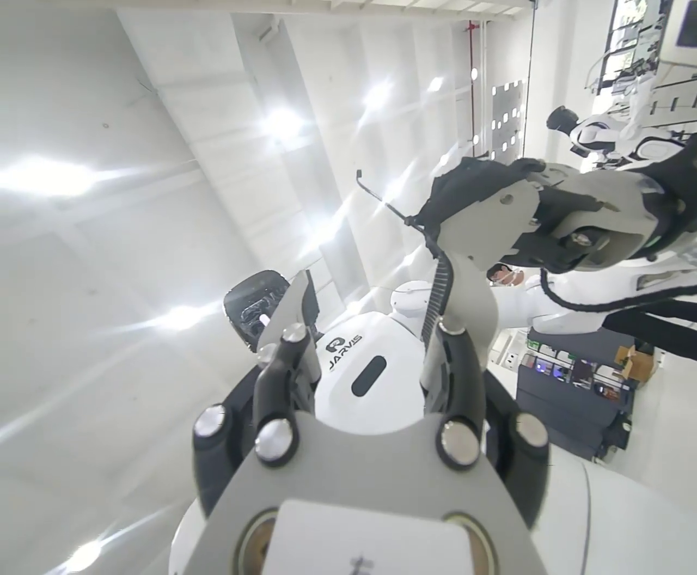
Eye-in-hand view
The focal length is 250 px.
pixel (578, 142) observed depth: 7.0 feet
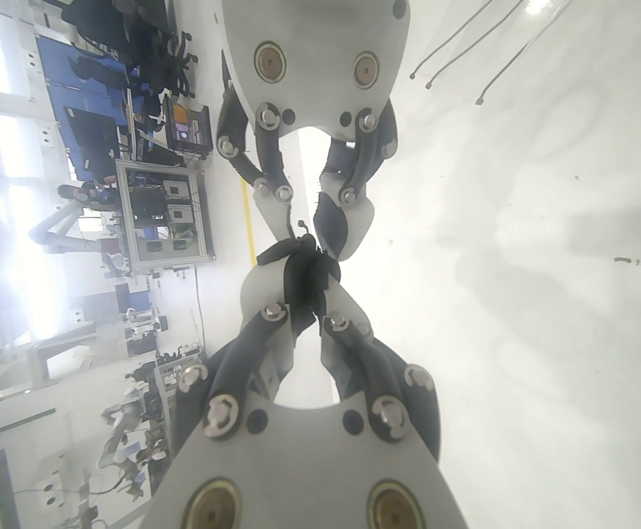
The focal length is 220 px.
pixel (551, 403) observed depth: 0.7 feet
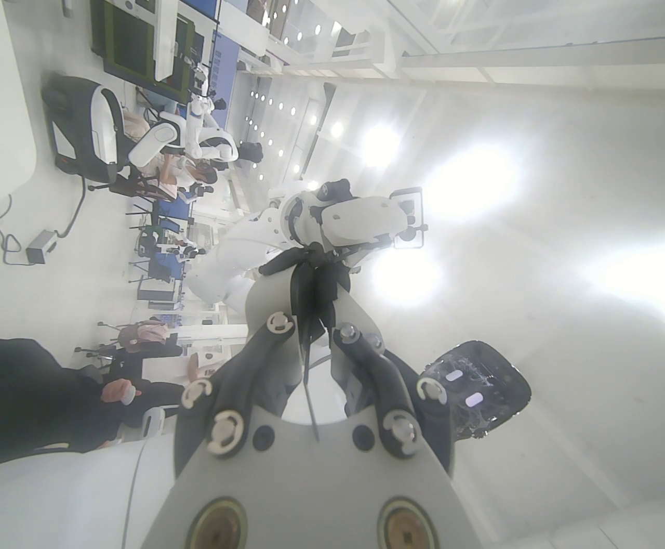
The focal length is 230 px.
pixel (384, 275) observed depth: 15.7 feet
